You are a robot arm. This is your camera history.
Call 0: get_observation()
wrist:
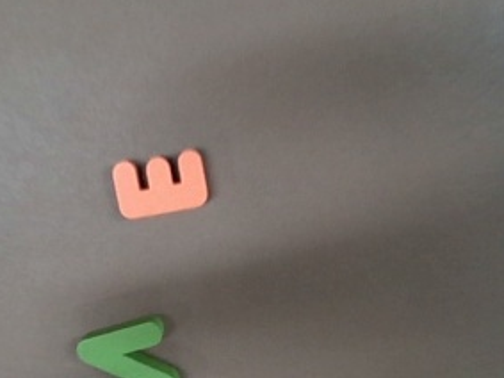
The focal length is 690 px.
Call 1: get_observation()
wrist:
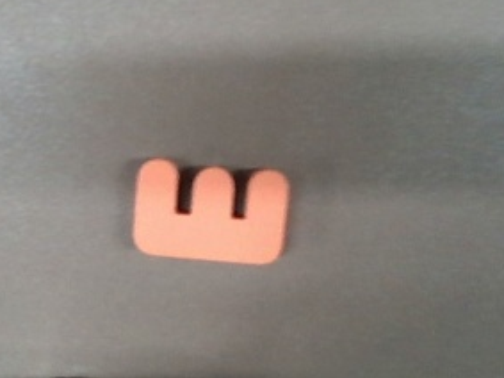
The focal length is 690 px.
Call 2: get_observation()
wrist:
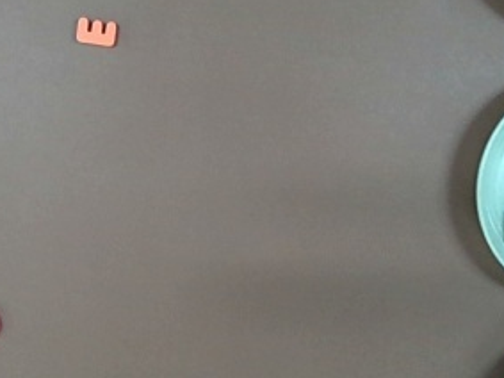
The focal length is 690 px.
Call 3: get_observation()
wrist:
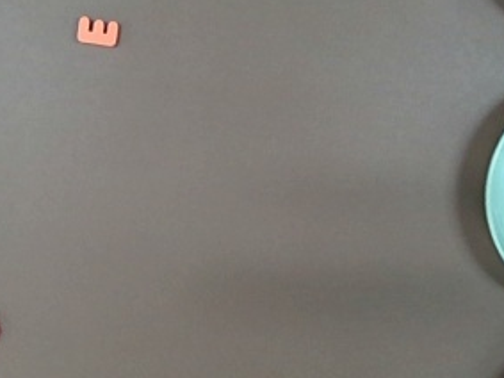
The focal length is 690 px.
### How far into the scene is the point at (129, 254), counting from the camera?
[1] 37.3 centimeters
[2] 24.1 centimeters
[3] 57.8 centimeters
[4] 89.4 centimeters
[3]

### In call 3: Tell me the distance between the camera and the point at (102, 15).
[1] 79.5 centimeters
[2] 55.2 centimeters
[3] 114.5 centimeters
[2]

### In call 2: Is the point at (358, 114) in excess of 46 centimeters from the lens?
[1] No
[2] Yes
[2]

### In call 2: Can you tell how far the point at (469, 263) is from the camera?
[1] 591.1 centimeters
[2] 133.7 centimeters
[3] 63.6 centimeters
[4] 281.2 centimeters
[3]

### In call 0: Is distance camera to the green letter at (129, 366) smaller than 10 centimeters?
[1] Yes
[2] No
[2]

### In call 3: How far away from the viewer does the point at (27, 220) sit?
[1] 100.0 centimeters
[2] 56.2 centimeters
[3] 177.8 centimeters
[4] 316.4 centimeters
[2]

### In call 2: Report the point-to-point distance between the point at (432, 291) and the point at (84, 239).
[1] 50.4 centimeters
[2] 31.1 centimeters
[2]

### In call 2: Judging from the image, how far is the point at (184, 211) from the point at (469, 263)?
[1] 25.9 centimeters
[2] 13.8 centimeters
[1]

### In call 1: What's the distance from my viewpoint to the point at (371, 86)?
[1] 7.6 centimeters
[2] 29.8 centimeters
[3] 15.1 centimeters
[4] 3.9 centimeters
[3]

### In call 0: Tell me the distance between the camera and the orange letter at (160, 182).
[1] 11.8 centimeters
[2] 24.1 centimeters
[2]

